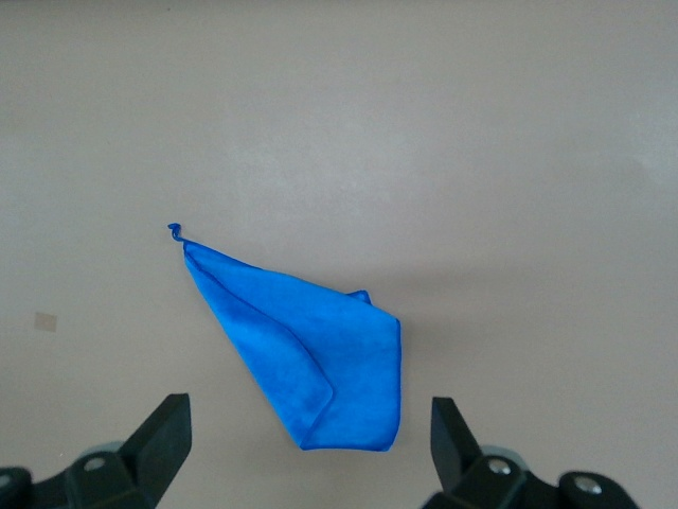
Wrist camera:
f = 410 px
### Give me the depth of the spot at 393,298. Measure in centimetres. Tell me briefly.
The camera sees the spot at 393,298 at a depth of 56.2 centimetres.

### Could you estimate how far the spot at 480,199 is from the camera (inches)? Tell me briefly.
From the lens, the spot at 480,199 is about 21.6 inches away.

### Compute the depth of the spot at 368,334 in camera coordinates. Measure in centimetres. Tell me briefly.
Looking through the camera, the spot at 368,334 is about 55.9 centimetres away.

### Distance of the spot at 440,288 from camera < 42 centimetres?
nope

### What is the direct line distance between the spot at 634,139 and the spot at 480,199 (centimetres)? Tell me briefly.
Going straight from the spot at 634,139 to the spot at 480,199 covers 21.9 centimetres.

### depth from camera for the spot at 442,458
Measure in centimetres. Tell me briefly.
Relative to the camera, the spot at 442,458 sits at a depth of 13.2 centimetres.

